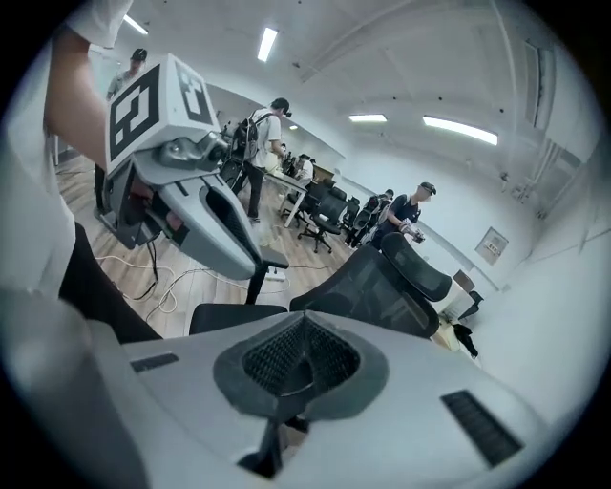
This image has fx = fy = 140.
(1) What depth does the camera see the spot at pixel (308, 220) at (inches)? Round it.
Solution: approximately 122 inches
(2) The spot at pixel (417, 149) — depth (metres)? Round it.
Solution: approximately 2.68 metres
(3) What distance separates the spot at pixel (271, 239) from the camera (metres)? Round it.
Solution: approximately 2.12 metres
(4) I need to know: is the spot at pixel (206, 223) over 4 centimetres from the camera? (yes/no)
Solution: yes
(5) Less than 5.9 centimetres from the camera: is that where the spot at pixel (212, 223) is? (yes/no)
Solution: no
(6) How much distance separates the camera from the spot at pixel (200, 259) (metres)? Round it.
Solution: approximately 0.09 metres
